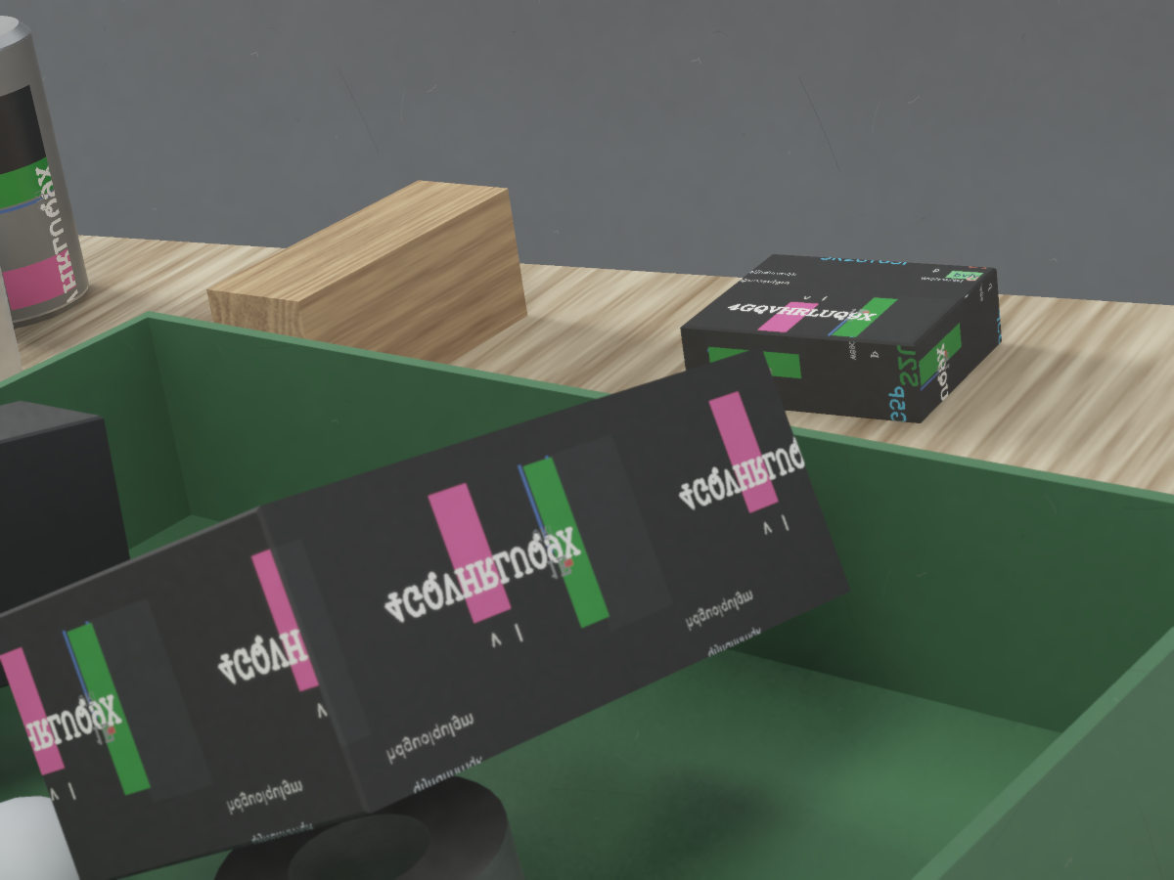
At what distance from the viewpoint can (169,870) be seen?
0.631 m

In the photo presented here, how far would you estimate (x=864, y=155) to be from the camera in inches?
46.06

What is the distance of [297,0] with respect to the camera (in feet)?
4.266

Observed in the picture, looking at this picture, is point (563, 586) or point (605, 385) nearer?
point (563, 586)

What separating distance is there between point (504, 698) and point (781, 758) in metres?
0.154

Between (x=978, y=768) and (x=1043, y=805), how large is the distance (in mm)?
139

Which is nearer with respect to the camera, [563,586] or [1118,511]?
[563,586]

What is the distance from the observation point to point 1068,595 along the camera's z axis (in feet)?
2.016

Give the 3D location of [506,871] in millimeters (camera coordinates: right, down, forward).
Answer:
(-17, 93, 530)

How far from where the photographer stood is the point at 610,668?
530 mm

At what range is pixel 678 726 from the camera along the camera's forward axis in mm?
663

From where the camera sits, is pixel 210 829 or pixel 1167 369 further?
pixel 1167 369

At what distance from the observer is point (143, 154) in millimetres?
1401

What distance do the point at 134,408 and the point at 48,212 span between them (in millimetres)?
260

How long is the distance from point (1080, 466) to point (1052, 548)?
0.586 ft

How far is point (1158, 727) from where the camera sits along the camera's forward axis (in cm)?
52.2

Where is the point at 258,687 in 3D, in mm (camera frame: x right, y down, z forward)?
(-65, 49, 486)
